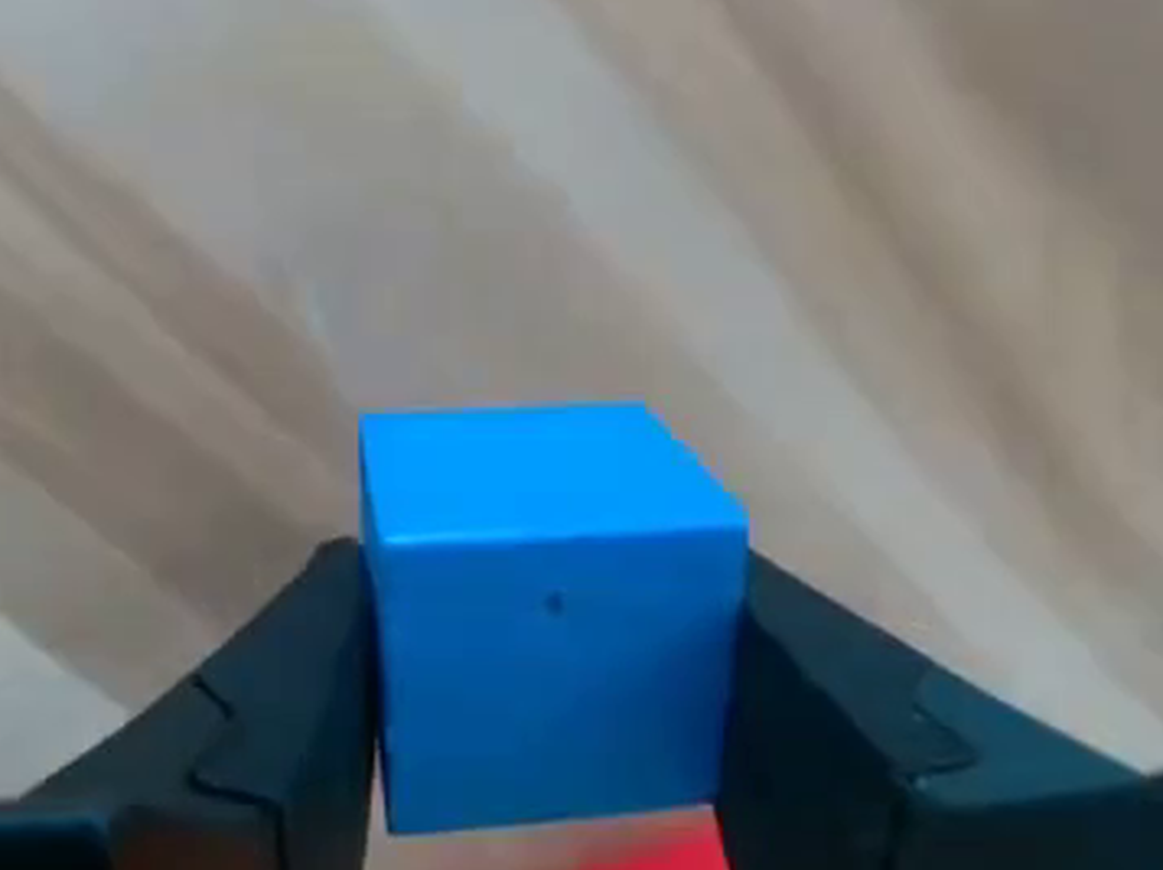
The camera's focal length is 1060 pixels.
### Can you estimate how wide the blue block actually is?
It's about 0.030 m across.

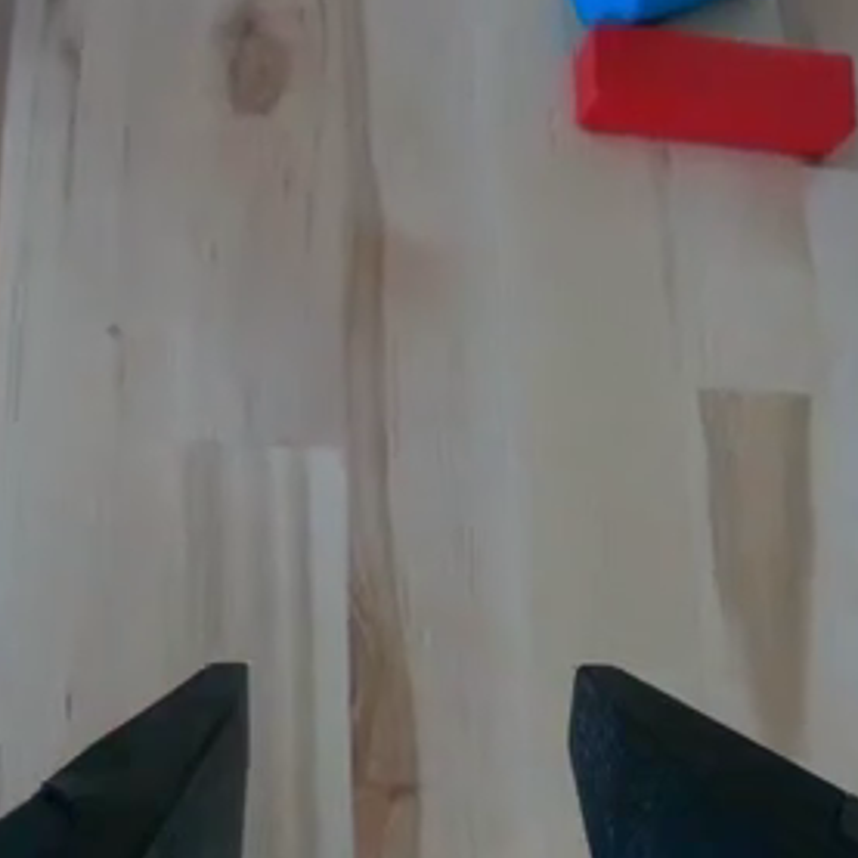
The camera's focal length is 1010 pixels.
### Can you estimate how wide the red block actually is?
It's about 0.028 m across.

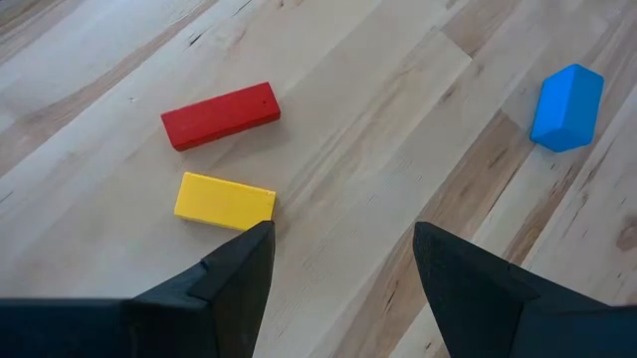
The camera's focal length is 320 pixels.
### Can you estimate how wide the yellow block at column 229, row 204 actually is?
It's about 0.029 m across.

